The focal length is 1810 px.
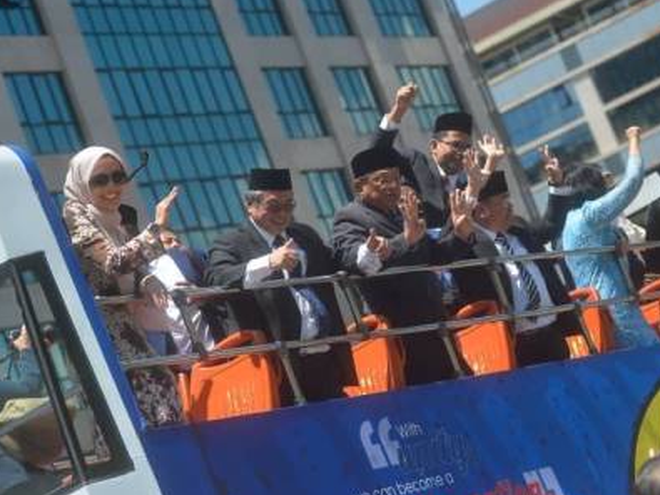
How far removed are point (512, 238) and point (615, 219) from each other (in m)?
1.49

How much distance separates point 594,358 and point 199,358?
265 centimetres

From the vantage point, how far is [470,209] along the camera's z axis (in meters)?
9.11

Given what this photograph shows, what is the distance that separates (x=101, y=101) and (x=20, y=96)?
9.56 ft

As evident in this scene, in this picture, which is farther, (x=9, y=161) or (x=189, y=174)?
(x=189, y=174)

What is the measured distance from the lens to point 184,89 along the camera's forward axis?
54865mm

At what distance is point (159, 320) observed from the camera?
741 centimetres

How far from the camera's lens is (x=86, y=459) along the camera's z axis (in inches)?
251

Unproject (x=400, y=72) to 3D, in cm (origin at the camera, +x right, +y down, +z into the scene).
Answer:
(242, -602, 6234)

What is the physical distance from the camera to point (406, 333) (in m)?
8.13

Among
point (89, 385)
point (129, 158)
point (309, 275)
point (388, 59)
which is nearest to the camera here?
point (89, 385)

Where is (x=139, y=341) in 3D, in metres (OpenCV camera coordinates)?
(-0.75, 0.37, 7.19)

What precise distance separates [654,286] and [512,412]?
2.87 m

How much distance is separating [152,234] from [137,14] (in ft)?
158

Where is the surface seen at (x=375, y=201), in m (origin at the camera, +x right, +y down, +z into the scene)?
(0.23, -0.23, 9.06)

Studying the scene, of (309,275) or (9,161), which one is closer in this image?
(9,161)

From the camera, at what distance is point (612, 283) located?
1017cm

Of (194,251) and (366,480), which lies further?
(194,251)

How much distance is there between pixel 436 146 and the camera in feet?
34.2

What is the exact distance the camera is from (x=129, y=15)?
54267 mm

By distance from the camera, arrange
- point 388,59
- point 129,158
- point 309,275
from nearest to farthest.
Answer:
1. point 309,275
2. point 129,158
3. point 388,59

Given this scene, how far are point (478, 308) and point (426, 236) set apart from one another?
65 centimetres

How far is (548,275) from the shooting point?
9689 mm
